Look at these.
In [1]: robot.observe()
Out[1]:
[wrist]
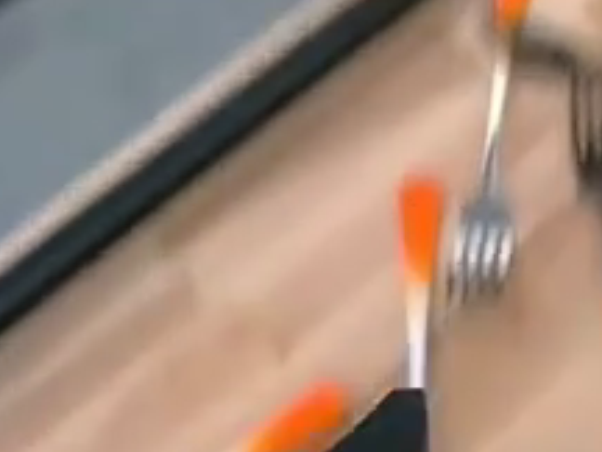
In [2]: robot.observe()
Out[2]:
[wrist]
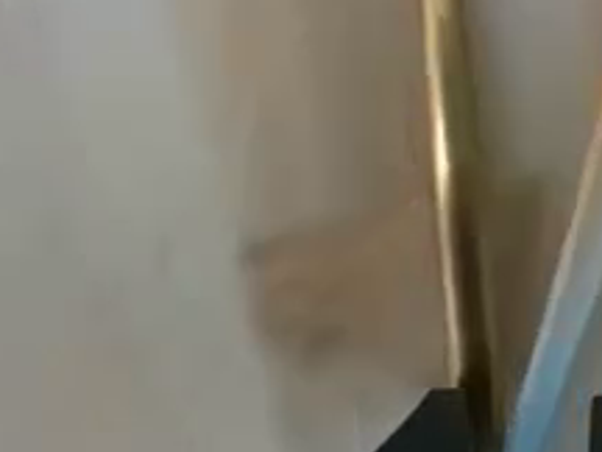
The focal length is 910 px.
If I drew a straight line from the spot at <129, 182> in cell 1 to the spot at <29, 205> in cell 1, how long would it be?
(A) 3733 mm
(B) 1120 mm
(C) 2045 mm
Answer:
B
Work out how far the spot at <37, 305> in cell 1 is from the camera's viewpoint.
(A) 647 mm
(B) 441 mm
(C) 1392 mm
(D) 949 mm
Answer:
B
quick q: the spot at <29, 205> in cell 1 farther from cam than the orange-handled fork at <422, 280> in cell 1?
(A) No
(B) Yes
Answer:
B
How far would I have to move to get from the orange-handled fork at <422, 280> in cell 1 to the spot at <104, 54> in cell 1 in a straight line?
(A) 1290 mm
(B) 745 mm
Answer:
A
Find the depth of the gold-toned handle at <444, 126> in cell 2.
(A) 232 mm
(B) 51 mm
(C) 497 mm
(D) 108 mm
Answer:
D
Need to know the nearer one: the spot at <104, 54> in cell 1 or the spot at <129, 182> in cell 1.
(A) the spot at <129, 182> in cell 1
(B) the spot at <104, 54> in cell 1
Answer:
A
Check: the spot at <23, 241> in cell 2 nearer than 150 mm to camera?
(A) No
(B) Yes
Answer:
B
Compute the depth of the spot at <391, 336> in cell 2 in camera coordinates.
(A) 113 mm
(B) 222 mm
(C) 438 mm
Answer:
A
